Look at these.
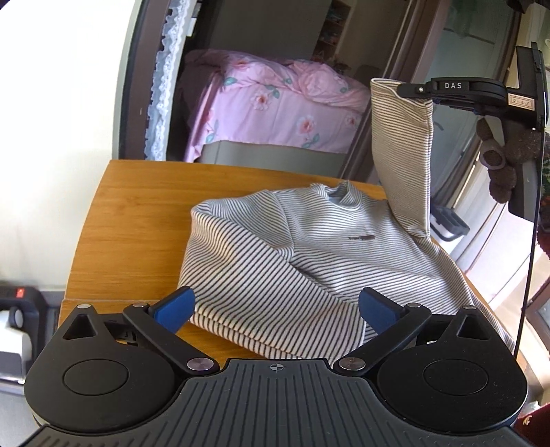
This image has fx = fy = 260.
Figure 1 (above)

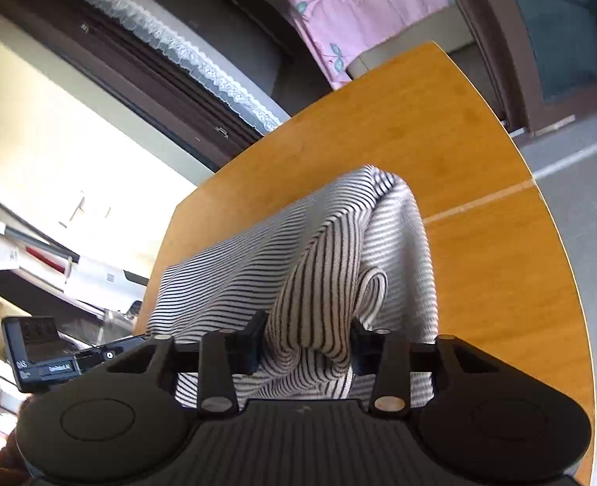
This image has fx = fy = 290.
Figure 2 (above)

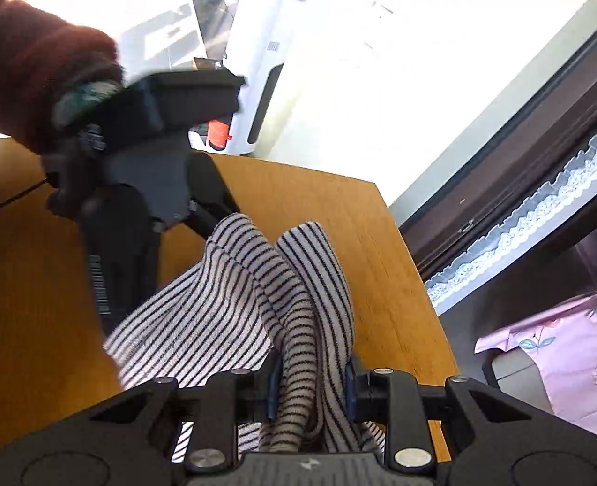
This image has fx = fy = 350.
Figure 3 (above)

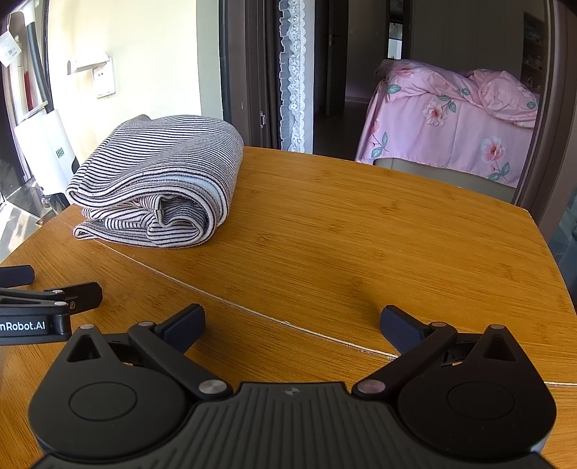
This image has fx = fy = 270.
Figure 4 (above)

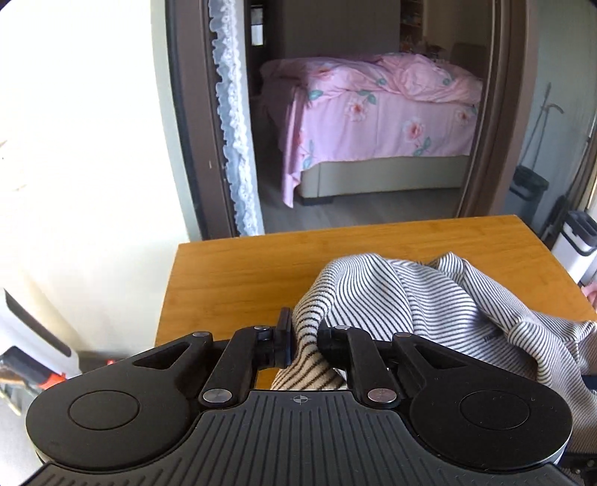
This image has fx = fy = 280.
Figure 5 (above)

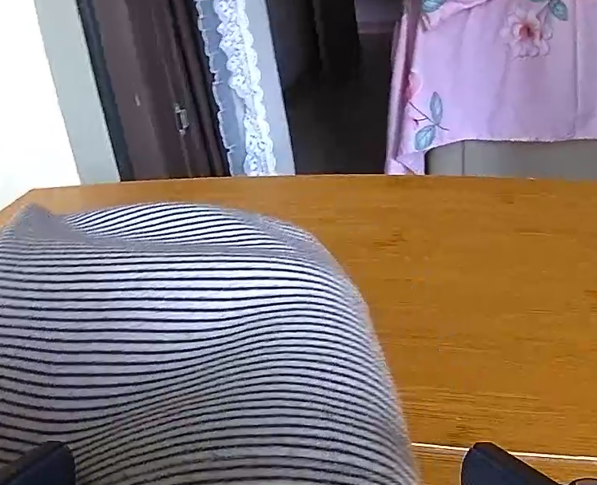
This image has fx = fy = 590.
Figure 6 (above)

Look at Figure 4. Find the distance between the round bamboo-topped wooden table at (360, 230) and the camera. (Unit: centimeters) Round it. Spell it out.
twenty-three centimetres

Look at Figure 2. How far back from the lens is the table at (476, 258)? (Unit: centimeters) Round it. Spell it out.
sixteen centimetres

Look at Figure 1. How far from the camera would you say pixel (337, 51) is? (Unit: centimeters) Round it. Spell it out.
two hundred ninety-two centimetres

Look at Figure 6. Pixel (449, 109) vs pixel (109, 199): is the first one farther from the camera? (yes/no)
yes

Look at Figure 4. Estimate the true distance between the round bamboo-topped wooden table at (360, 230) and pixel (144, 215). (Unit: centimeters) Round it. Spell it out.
eighteen centimetres

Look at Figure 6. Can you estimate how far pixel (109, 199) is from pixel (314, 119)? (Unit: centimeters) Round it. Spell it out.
one hundred eighty-nine centimetres

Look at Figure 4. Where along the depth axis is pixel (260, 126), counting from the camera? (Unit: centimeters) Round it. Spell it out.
sixty-six centimetres

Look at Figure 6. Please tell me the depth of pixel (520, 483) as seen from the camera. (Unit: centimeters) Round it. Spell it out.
ten centimetres

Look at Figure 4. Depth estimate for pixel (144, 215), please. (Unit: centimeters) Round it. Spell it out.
twenty centimetres

